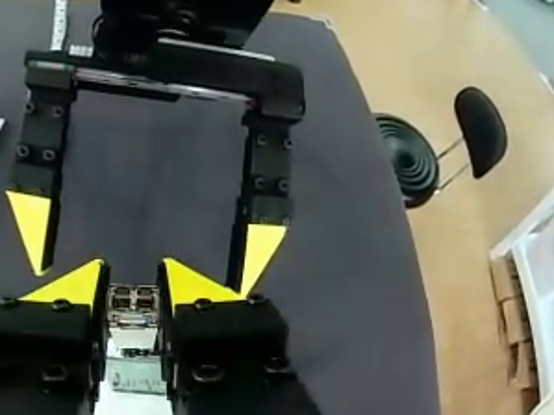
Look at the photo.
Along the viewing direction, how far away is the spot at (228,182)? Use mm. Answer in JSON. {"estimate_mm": 388}
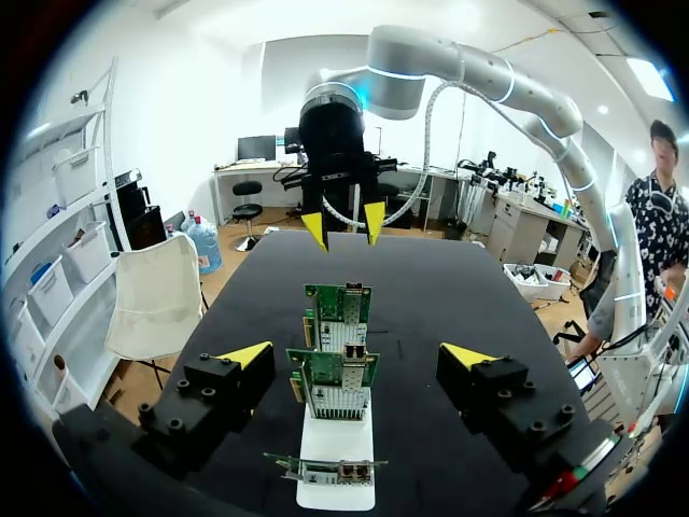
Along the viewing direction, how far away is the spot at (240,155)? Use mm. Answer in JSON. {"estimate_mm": 2680}
